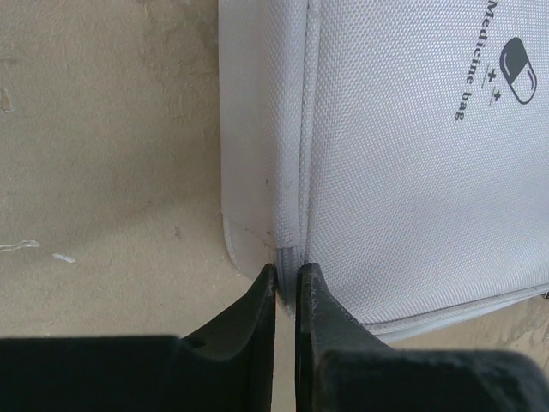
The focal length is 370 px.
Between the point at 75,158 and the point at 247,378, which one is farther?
the point at 75,158

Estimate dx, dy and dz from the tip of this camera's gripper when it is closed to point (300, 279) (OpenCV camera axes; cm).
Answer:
(0.1, 0.0, -1.6)

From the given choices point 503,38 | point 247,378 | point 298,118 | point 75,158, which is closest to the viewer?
point 247,378

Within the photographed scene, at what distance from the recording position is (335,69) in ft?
0.430

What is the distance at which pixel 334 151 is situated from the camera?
137mm

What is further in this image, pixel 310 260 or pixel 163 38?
pixel 163 38

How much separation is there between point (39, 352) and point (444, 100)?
6.39 inches

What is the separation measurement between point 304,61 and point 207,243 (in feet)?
0.405

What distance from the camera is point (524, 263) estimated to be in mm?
189

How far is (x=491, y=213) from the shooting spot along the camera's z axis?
175mm

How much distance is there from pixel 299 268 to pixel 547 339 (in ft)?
1.425

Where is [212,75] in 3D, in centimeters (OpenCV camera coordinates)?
(-3.2, -6.9, 19.9)

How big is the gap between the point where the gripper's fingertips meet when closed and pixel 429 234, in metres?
0.066

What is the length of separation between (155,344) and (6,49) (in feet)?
0.585

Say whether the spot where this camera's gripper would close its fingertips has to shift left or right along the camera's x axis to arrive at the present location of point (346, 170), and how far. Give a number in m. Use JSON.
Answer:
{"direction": "right", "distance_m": 0.020}

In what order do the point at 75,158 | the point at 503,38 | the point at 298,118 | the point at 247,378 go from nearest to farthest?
the point at 247,378 < the point at 298,118 < the point at 503,38 < the point at 75,158

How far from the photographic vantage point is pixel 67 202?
7.23 inches

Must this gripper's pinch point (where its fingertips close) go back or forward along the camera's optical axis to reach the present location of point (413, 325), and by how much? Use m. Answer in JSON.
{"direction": "forward", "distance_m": 0.019}

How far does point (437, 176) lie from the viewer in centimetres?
15.9

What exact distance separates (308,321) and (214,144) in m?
0.140

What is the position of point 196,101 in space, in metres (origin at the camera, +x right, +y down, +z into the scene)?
(-0.040, -0.055, 0.199)

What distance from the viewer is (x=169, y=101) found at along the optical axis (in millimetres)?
194

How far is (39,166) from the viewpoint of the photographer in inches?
6.96

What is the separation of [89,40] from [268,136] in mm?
106

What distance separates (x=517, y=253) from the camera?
0.609ft

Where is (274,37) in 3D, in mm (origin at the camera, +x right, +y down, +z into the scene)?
(0, -55, 122)
